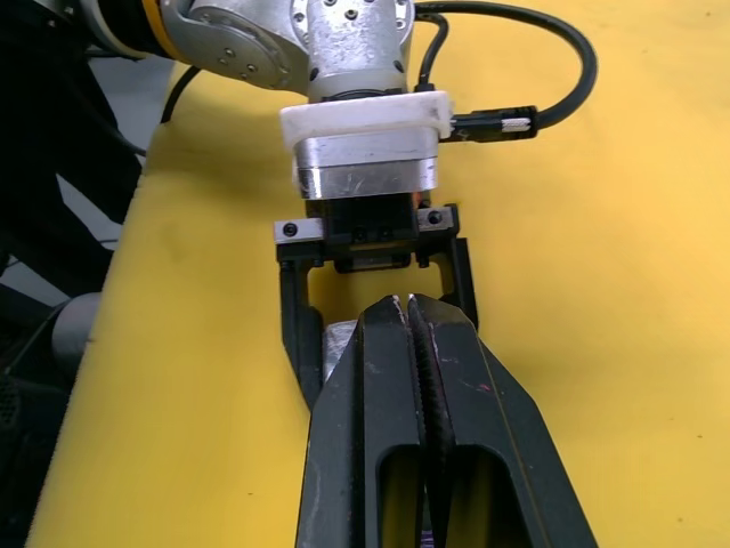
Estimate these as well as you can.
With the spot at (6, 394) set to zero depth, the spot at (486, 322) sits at -5.1 cm.
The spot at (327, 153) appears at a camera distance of 13.2 cm.
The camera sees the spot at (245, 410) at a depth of 18.3 cm.
